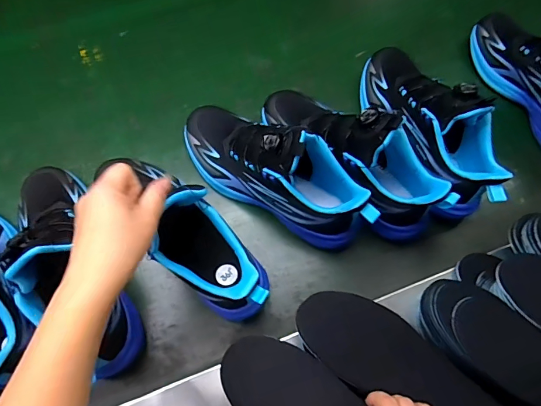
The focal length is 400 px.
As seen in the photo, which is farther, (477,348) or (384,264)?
(384,264)

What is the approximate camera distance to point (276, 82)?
0.639m

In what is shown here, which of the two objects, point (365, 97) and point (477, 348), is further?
point (365, 97)

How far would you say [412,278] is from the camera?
563mm

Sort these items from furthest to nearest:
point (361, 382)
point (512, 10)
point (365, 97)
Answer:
point (512, 10) → point (365, 97) → point (361, 382)

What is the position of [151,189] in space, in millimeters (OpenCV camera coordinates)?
(-101, -12, 337)

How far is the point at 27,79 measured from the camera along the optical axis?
2.039 feet

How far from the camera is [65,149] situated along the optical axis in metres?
0.585

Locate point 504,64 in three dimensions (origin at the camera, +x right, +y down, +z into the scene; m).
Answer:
(0.360, -0.213, 0.611)

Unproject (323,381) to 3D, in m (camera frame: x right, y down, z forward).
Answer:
(0.055, 0.186, 0.413)

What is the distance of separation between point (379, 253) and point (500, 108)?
0.330 metres

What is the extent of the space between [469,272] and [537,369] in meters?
0.130

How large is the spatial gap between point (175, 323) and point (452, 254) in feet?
1.309

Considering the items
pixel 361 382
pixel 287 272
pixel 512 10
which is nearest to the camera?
pixel 361 382

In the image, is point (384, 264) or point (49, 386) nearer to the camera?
point (49, 386)

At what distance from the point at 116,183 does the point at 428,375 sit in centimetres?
36.8

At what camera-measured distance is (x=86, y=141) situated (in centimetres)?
59.6

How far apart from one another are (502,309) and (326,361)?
0.648 ft

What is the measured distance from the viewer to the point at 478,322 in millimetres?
423

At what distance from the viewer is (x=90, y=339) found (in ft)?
0.857

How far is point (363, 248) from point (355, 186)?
0.116 metres

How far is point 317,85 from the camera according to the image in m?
0.648

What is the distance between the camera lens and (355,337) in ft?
1.453
